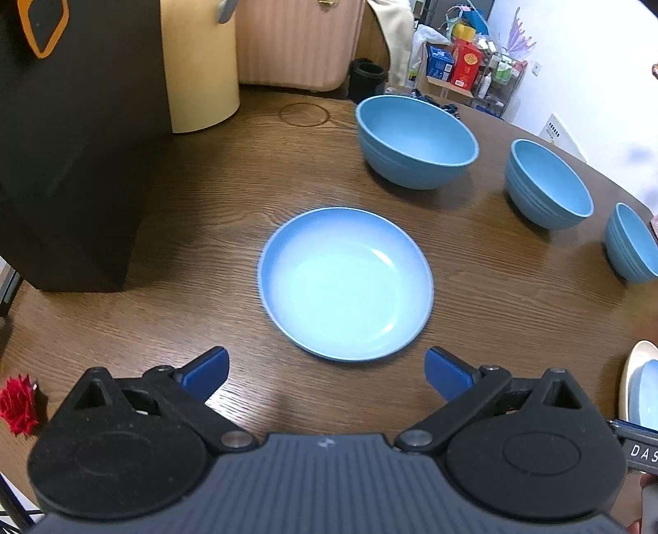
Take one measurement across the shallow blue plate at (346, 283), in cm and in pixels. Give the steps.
True size ~ 14.5 cm
Opposite edges: (258, 284), (433, 284)
Size in pixels = 433 - 258 = 175 px
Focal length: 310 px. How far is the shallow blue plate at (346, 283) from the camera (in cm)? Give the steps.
Depth = focal length * true size / size in pixels = 310 * 14.5 / 175 = 25.7 cm
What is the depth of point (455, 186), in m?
0.371
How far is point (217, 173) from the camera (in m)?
0.335
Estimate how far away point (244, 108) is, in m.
0.416
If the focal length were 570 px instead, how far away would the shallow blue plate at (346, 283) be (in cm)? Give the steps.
Depth = focal length * true size / size in pixels = 570 * 14.5 / 175 = 47.2 cm
